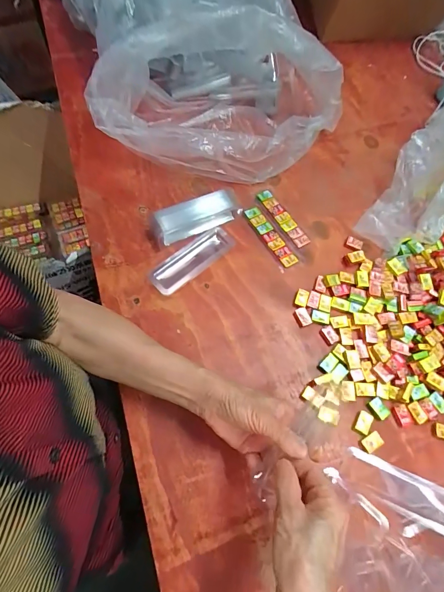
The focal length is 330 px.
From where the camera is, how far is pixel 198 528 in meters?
0.36

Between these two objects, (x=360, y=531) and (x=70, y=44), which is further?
(x=70, y=44)

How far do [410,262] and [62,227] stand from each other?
31.28 inches

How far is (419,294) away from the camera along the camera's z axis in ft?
1.62

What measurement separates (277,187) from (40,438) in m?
0.50

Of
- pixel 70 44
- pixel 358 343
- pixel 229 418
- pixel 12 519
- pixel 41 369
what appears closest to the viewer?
pixel 12 519

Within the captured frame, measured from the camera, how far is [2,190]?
831mm

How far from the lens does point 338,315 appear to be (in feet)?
1.57

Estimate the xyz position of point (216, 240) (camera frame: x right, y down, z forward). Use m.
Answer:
(-0.008, -0.086, 0.519)

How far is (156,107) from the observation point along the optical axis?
624 mm

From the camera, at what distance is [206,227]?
1.706 feet

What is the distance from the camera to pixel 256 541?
362mm

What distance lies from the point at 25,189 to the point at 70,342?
670mm

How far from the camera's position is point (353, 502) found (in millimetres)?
379

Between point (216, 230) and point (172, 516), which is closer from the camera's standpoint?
point (172, 516)

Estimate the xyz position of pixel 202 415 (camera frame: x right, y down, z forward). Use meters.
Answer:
(-0.021, 0.126, 0.354)

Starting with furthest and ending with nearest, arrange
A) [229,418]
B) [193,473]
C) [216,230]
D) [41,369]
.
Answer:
1. [216,230]
2. [193,473]
3. [229,418]
4. [41,369]

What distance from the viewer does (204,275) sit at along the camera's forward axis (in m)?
0.49

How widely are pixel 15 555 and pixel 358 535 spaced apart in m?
0.34

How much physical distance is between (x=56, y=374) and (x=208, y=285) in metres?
0.24

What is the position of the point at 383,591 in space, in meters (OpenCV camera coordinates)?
(0.168, 0.307, 0.348)

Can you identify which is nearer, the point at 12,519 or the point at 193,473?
the point at 12,519

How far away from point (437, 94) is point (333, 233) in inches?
18.55
